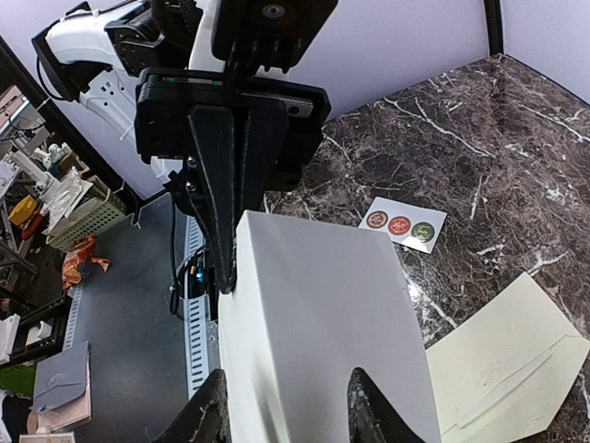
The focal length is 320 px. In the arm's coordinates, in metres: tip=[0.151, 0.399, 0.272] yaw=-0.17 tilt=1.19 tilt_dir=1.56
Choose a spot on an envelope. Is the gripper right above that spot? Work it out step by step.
Envelope: at (504, 371)
Spot straight below the gripper: (287, 382)
Gap right in the picture ≈ 0.143 m
Gap up in the picture ≈ 0.026 m
Picture right, in the arm's axes = (cos(yaw), sin(yaw)) = (cos(-0.17), sin(-0.17)) = (0.986, -0.169)
Picture up, in the arm's axes = (-sin(yaw), cos(yaw)) = (0.169, 0.986)
Move = gap right · picture right + gap up · picture up = 0.143 · (0.986, -0.169) + 0.026 · (0.169, 0.986) = (0.145, 0.001) m
Target = tip + move = (0.151, 0.399) + (0.145, 0.001) = (0.296, 0.400) m
Length of the move = √(0.145² + 0.001²) = 0.145 m
Lined up (within 0.02 m)? 0.145 ≥ 0.02, so no
